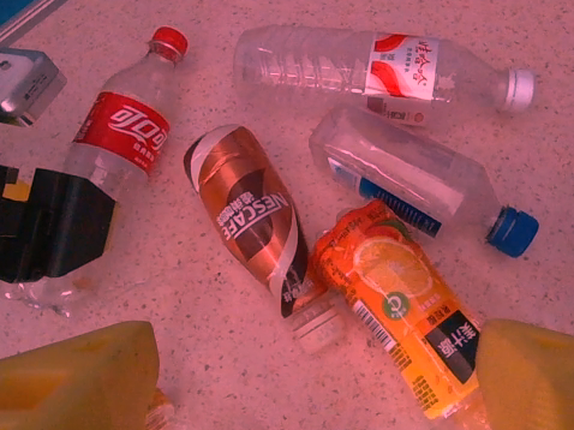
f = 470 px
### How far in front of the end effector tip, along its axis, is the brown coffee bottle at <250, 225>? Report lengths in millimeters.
The approach depth from the fingertips to the brown coffee bottle at <250, 225> is about 192 mm.

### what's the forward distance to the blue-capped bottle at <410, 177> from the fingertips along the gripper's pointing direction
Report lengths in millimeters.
The approach depth from the fingertips to the blue-capped bottle at <410, 177> is about 214 mm.

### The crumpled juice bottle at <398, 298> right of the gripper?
Yes

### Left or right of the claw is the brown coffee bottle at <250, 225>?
With the gripper as reference, the brown coffee bottle at <250, 225> sits to the left.

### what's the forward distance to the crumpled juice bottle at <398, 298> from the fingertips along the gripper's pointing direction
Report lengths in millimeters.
For the fingertips to be even with the crumpled juice bottle at <398, 298>, the arm must advance 145 mm.

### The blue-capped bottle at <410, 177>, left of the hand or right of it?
To grasp the blue-capped bottle at <410, 177>, the jaws have to slide right.

